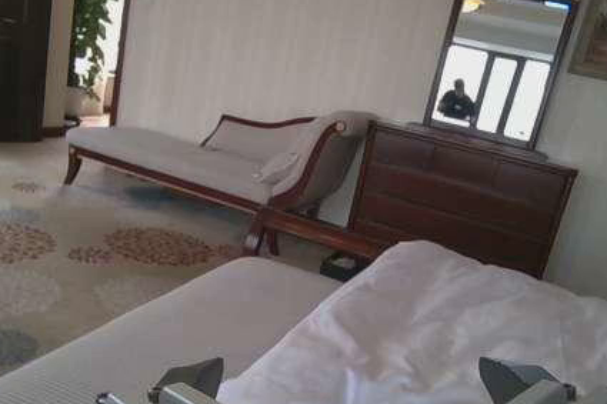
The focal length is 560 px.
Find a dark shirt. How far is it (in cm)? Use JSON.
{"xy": [457, 107], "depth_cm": 343.6}
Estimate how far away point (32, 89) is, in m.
4.392
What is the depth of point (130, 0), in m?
4.008
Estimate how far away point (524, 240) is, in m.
3.043
